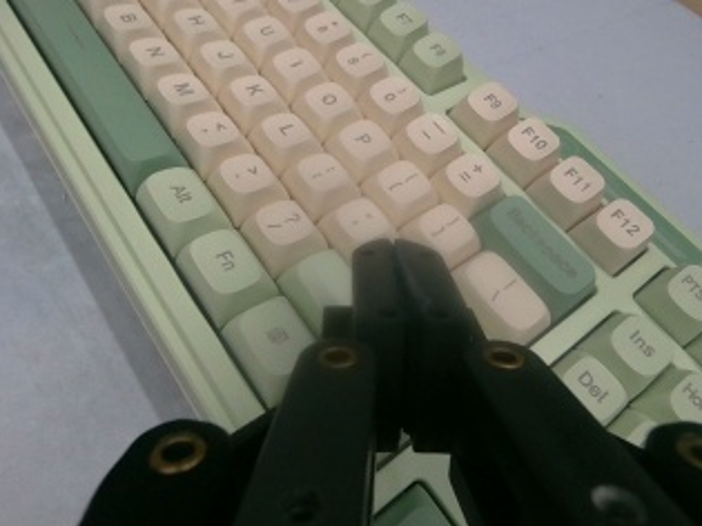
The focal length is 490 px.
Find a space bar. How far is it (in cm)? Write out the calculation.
Location: (137, 143)
Edges: (72, 99), (121, 68)
Size in pixels = √((121 - 72)² + (99 - 68)²) = 58 px
Actual size ≈ 1.7 cm
Distance from the camera = focal length × actual size / size in pixels = 490 × 1.7 / 58 = 14.4 cm
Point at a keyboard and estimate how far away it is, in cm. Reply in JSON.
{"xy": [270, 130], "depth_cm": 14.3}
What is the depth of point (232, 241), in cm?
12.2
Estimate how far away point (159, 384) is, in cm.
12.8
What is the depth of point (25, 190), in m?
0.15
